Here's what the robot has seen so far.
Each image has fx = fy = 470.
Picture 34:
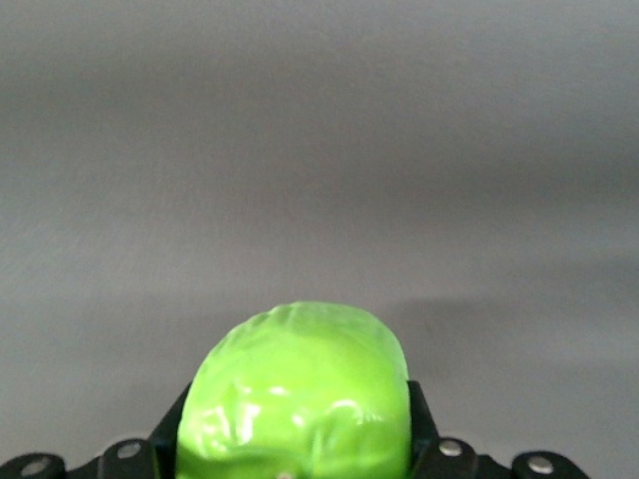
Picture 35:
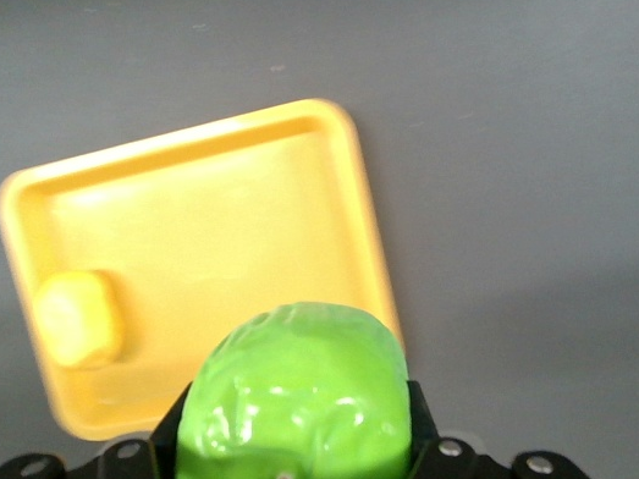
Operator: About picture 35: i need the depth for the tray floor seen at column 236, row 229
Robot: About 443 mm
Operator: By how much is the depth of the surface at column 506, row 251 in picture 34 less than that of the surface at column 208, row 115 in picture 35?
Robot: 187 mm
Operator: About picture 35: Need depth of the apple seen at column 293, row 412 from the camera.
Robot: About 105 mm
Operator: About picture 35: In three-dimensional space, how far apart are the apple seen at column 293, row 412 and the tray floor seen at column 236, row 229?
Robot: About 349 mm
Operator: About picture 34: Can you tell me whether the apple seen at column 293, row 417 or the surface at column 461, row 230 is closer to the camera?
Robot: The apple seen at column 293, row 417
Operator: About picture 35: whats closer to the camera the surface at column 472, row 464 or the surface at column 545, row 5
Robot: The surface at column 472, row 464
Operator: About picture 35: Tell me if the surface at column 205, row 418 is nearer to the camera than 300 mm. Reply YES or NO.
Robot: YES
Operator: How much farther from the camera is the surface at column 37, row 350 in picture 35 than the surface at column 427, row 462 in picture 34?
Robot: 366 mm
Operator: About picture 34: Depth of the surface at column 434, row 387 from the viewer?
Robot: About 251 mm
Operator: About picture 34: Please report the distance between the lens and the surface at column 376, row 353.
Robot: About 119 mm
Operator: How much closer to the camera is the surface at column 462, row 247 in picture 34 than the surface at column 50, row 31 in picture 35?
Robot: 190 mm
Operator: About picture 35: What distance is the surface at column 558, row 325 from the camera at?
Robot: About 427 mm
